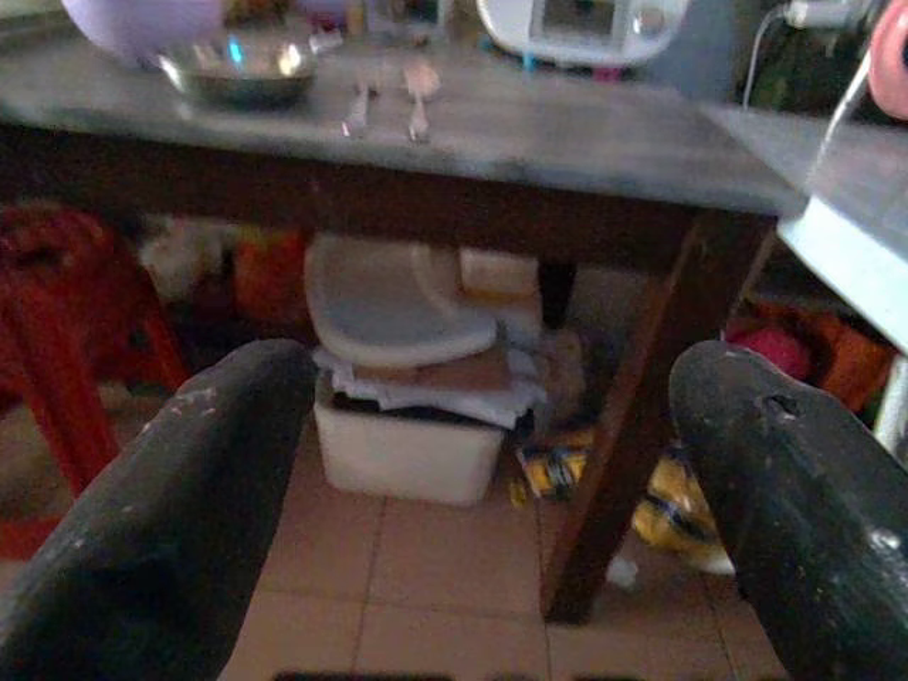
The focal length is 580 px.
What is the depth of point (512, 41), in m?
0.72
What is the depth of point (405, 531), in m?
0.95
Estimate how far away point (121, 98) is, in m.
0.44
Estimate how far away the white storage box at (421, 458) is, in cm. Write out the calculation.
True size ≈ 29.7 cm
Endpoints: (317, 426), (489, 480)
Apparent size = √((489 − 317)² + (480 − 426)²) = 180 px
Distance from the camera = focal length × true size / apparent size = 580 × 29.7 / 180 = 95.7 cm
